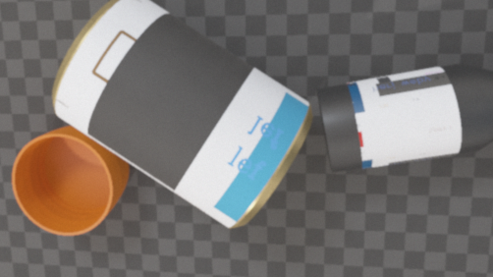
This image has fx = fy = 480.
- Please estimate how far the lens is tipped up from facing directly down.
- about 15 degrees
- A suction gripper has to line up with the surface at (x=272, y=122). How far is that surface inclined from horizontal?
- about 42 degrees
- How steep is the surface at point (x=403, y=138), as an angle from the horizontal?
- about 12 degrees
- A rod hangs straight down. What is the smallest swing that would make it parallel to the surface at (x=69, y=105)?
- about 59 degrees
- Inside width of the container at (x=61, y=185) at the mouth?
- about 0.056 m
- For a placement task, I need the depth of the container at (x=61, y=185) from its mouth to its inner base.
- about 0.031 m
